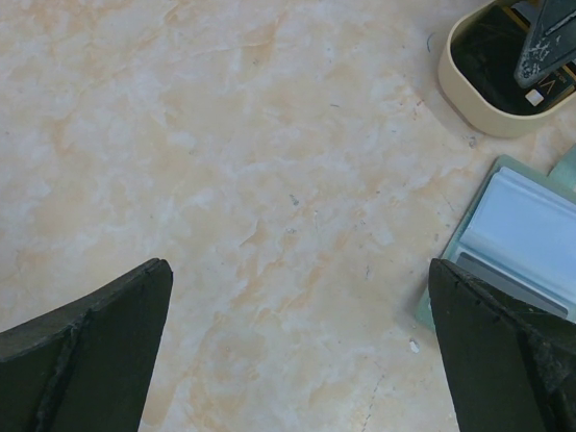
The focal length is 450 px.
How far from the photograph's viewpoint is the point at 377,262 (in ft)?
1.145

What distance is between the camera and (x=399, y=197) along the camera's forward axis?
14.20 inches

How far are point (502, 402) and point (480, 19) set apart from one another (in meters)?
0.353

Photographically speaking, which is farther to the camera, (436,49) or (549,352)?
(436,49)

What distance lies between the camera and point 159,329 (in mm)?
140

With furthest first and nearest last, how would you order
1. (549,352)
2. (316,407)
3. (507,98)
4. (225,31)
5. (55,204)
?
(225,31), (55,204), (507,98), (316,407), (549,352)

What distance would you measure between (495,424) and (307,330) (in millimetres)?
248

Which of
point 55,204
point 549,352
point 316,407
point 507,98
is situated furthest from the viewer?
point 55,204

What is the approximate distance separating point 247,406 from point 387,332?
117 mm

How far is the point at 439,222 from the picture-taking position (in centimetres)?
35.3

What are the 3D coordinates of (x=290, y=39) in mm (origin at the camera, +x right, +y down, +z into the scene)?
(2, -160, 406)

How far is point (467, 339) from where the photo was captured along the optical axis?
115mm

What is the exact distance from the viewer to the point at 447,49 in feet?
1.130

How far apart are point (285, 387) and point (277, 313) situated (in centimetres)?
5.4

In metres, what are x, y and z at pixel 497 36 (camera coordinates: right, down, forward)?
(0.170, -0.145, 0.358)

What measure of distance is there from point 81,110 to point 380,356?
33.0 cm

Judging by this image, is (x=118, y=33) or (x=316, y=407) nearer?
(x=316, y=407)

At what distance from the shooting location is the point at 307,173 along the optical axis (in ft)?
1.220

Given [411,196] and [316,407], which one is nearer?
[316,407]

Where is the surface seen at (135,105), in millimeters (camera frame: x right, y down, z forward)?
(-135, -98, 401)

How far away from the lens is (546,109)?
346 mm

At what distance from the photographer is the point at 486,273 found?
1.080ft

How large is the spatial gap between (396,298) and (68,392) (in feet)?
0.939
